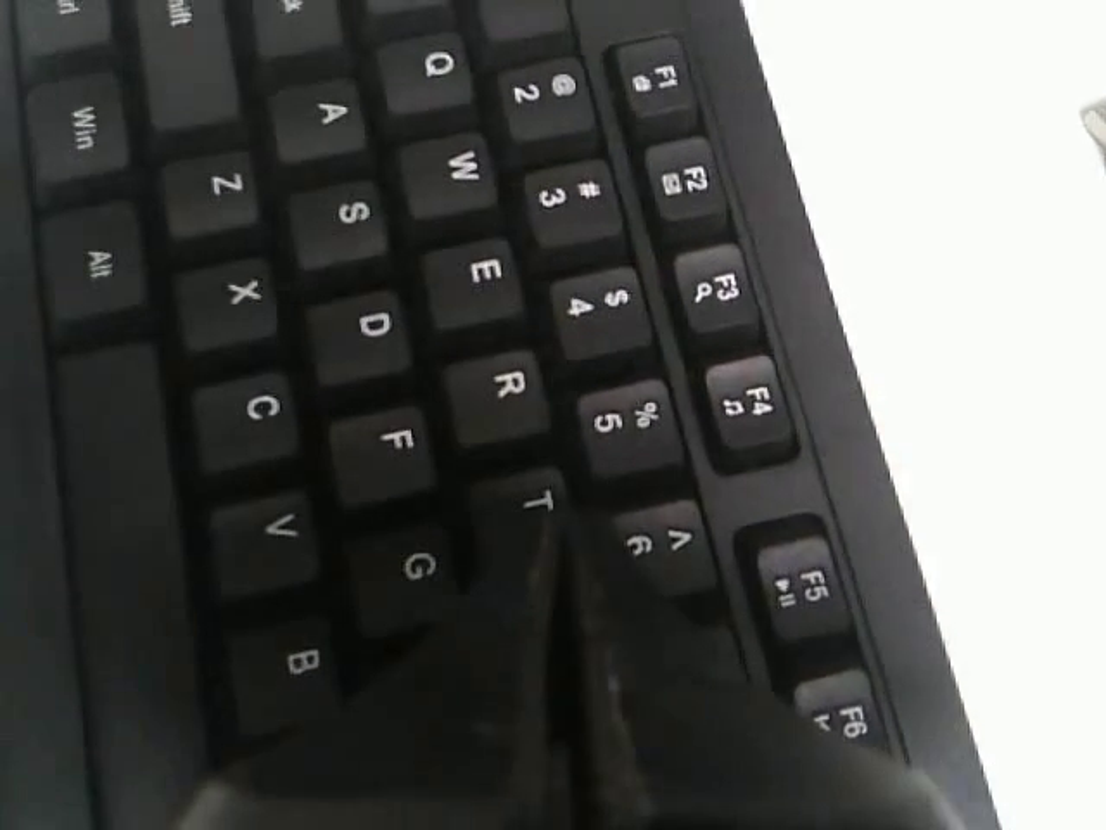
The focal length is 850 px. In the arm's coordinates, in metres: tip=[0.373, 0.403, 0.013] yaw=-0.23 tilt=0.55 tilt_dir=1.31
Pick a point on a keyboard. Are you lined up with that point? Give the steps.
Keyboard: pixel (377, 280)
Where the gripper would land: (560, 616)
Gap right in the picture ≈ -0.030 m
Gap up in the picture ≈ 0.052 m
Picture right, in the arm's axes = (cos(yaw), sin(yaw)) = (cos(-0.23), sin(-0.23)) = (0.974, -0.228)
Picture up, in the arm's axes = (-sin(yaw), cos(yaw)) = (0.228, 0.974)
Move = gap right × picture right + gap up × picture up = -0.030 × (0.974, -0.228) + 0.052 × (0.228, 0.974) = (-0.017, 0.057) m
Goal = tip + move = (0.373, 0.403) + (-0.017, 0.057) = (0.356, 0.460) m
Distance to move = √((-0.017)² + 0.057²) = 0.059 m
Lined up (within 0.02 m)? 0.059 ≥ 0.02, so no
